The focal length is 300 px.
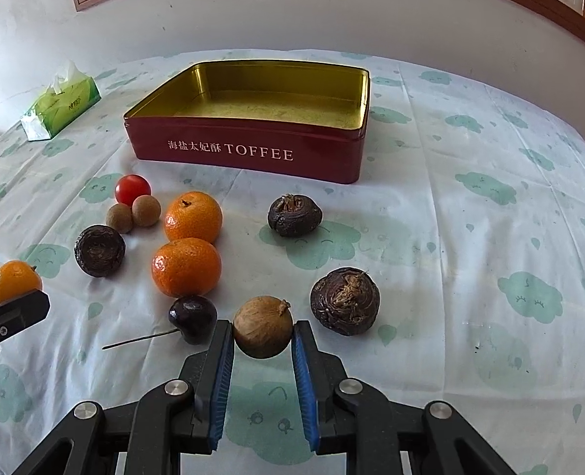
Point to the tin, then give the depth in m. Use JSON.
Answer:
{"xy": [254, 149], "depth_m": 0.247}

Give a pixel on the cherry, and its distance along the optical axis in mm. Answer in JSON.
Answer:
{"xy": [193, 319], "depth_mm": 150}

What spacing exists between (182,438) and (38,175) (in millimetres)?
409

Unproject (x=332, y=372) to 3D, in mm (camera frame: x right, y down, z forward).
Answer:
(13, 41, 87)

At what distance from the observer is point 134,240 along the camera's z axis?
0.698 feet

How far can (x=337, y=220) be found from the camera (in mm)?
224

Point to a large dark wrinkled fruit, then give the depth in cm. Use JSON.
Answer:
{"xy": [345, 300], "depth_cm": 15.4}

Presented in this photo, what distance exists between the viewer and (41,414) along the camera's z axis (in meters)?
0.117

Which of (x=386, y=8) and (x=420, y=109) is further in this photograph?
(x=386, y=8)

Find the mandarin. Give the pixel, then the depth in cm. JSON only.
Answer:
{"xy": [15, 282], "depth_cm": 11.6}

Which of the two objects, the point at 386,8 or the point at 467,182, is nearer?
the point at 467,182

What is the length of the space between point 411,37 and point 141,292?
0.720 metres

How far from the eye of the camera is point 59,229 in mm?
224

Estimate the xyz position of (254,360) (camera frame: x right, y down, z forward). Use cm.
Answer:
(-2.0, 6.8, 15.6)

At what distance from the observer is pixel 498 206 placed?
239mm

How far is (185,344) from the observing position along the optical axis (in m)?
0.161

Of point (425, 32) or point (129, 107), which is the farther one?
point (425, 32)

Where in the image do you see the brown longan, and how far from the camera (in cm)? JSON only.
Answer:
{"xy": [264, 326], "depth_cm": 10.9}

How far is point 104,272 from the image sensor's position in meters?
0.182

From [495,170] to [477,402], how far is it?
251 mm

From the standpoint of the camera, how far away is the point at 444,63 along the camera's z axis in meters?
0.560

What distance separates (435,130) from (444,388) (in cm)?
29.5
